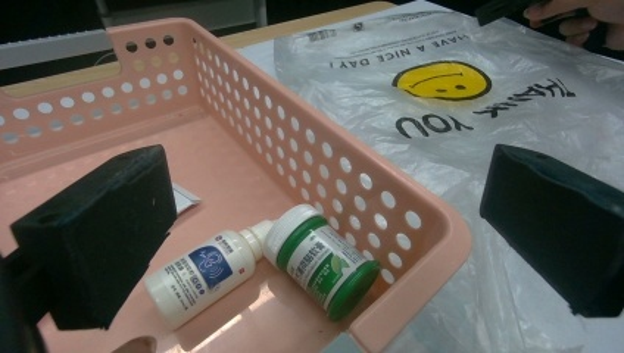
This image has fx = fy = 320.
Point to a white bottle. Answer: x=203, y=277
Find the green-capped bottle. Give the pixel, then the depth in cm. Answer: x=320, y=261, 16.3 cm
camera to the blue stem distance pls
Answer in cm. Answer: I can't see the blue stem here.
